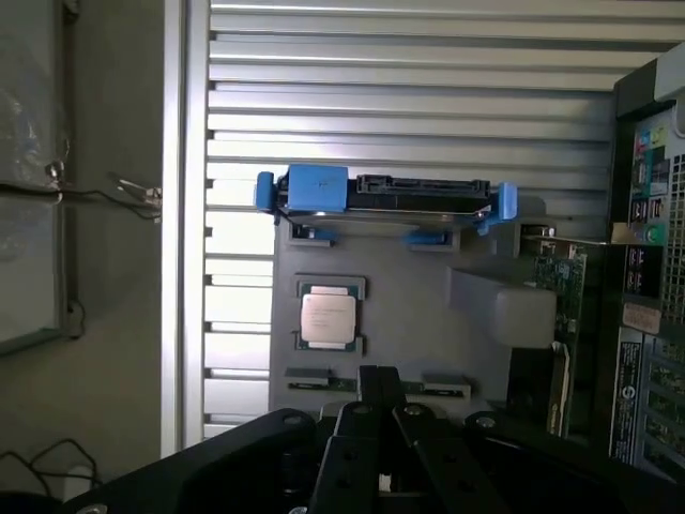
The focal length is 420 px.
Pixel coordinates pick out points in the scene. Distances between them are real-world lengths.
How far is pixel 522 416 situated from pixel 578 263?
117 millimetres

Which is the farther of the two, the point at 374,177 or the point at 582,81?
the point at 582,81

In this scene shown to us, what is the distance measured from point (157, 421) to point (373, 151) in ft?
3.795

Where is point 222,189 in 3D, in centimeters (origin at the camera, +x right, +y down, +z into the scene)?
(-9.9, -6.1, 35.0)

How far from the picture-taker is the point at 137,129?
115.1 cm

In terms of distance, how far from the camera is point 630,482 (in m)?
0.082

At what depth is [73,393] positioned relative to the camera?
1.208m

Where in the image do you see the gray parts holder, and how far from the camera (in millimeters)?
(428,320), 342 millimeters

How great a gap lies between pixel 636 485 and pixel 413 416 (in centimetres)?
4.8

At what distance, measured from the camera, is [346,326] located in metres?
0.330

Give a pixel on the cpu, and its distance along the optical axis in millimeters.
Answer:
(328, 316), 330 millimeters

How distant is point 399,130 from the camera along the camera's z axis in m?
0.343

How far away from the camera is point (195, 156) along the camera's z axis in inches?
13.67

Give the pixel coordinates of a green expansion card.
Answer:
(562, 282)

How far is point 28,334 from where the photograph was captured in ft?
3.492

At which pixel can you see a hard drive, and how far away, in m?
(384, 195), 0.192 m

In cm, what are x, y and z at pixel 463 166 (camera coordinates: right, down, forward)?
(10.0, -7.8, 34.3)

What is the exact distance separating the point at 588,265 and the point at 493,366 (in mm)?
113

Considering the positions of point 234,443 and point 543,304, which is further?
point 543,304

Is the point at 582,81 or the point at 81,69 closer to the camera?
the point at 582,81

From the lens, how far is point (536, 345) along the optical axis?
0.203 meters
